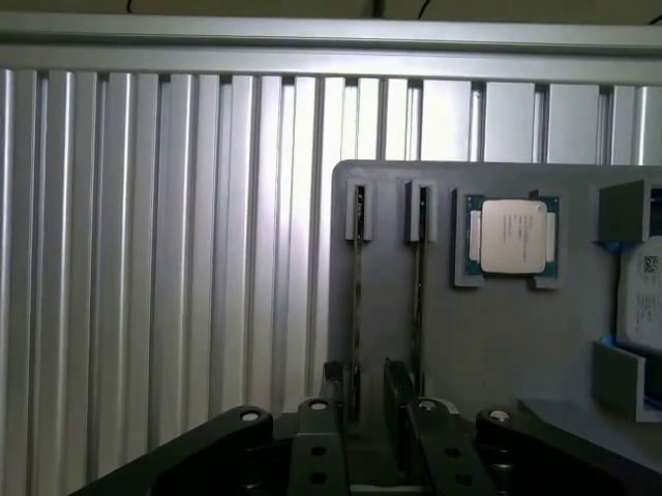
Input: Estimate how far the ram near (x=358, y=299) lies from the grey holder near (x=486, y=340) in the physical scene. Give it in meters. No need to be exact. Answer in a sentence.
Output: The vector from the grey holder near (x=486, y=340) to the ram near (x=358, y=299) has a length of 0.08 m.
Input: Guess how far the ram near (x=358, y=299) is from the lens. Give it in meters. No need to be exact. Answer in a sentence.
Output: The picture puts the ram near (x=358, y=299) at a depth of 0.25 m.
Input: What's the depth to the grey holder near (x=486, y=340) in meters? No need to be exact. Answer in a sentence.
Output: The grey holder near (x=486, y=340) is at a depth of 0.25 m.
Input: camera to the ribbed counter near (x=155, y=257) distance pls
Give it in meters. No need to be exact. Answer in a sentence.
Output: Along the camera's viewing axis, the ribbed counter near (x=155, y=257) is 0.26 m out.
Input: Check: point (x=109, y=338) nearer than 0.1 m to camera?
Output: no
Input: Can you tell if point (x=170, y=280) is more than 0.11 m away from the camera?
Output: yes
